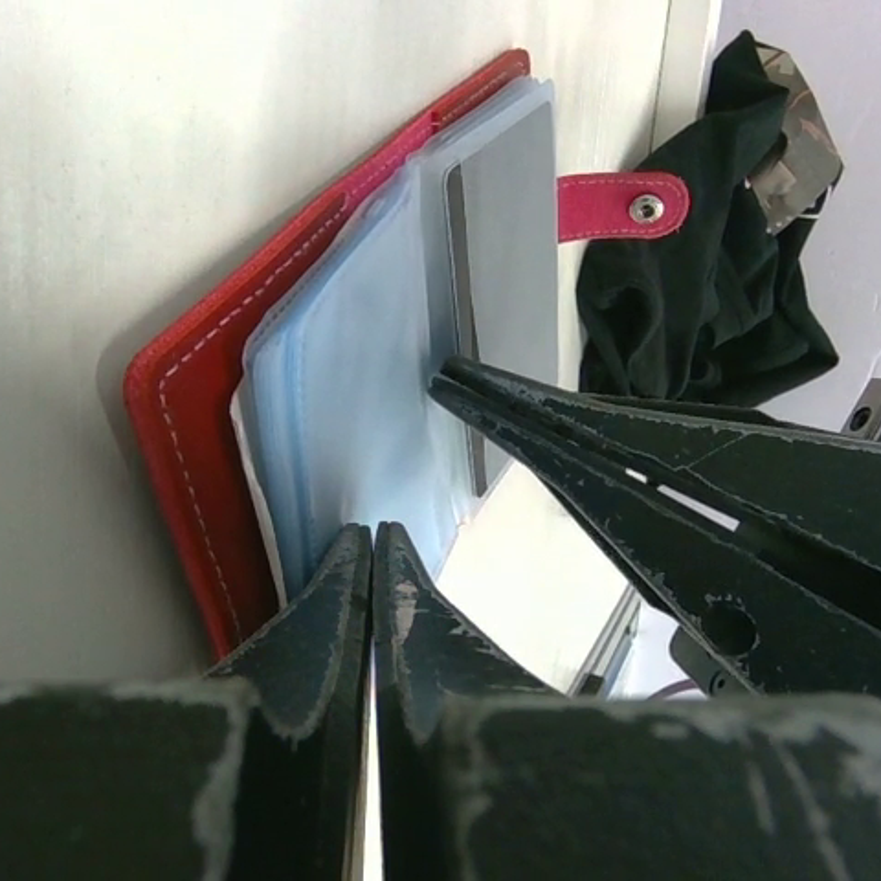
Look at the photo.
How far apart are the fingertips and the red card holder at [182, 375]? [cm] Number only. 6.2
